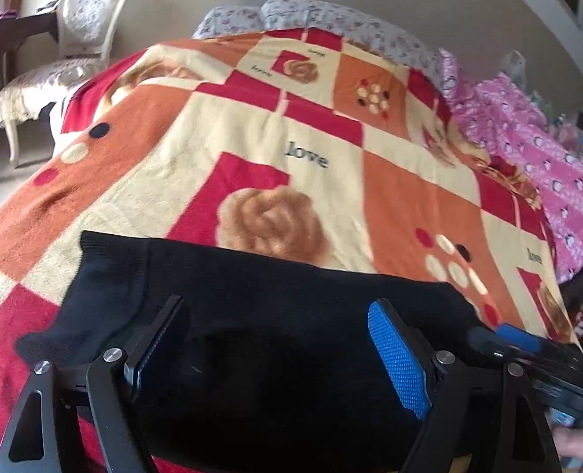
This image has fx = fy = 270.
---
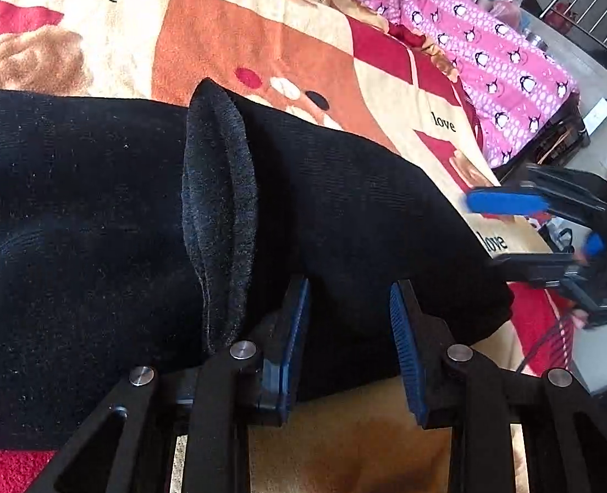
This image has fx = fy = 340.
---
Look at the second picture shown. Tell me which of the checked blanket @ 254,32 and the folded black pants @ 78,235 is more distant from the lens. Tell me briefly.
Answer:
It's the checked blanket.
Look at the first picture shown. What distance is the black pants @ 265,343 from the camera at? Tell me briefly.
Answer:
Somewhere near 5.5 inches.
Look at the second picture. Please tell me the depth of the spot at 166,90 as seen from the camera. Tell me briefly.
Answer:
Roughly 7.7 inches from the viewpoint.
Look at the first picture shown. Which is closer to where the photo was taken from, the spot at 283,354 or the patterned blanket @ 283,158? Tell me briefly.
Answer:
Going with the spot at 283,354.
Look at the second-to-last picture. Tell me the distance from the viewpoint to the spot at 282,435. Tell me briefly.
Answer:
Somewhere near 4.3 inches.
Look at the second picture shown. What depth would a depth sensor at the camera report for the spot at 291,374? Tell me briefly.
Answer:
The depth is 3.2 inches.
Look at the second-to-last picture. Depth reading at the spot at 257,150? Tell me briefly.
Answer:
Estimated at 12.3 inches.
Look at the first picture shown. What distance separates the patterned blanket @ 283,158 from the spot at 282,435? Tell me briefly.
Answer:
Around 11.2 inches.
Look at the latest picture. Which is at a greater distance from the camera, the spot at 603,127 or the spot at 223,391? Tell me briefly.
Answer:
The spot at 603,127 sits farther back.
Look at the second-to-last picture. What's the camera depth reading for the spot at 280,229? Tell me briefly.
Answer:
Close to 9.5 inches.
